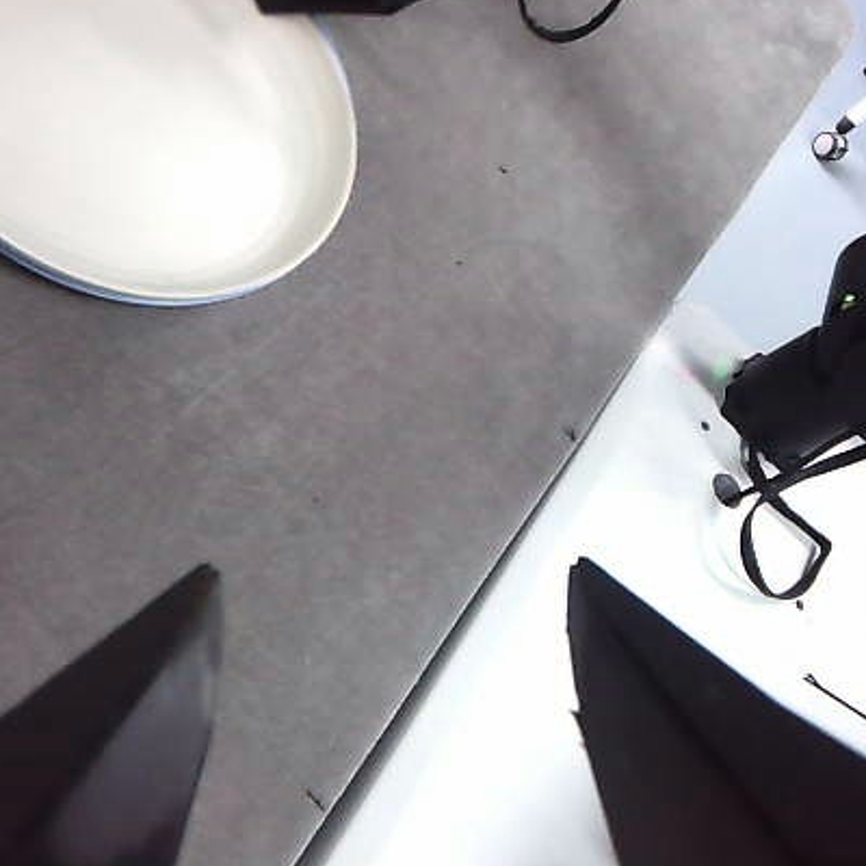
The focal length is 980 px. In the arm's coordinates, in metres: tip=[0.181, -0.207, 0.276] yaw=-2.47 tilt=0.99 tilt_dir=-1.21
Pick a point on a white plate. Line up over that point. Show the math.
White plate: at (137, 135)
Where the gripper would land: (68, 832)
Offset right in the image ≈ -0.022 m (as if seen from straight overhead; perspective puts the point's pixel right of the landing spot)
Offset up in the image ≈ 0.283 m
Image right, in the arm's axes = (cos(yaw), sin(yaw)) = (cos(-2.47), sin(-2.47)) = (-0.783, -0.622)
Image up, in the arm's axes = (-sin(yaw), cos(yaw)) = (0.622, -0.783)
Move = offset right × image right + offset up × image up = -0.022 × (-0.783, -0.622) + 0.283 × (0.622, -0.783) = (0.193, -0.208) m
Goal = tip + move = (0.181, -0.207) + (0.193, -0.208) = (0.374, -0.415) m
Length of the move = √(0.193² + (-0.208)²) = 0.284 m
Already lined up (within 0.02 m)? 0.284 ≥ 0.02, so no
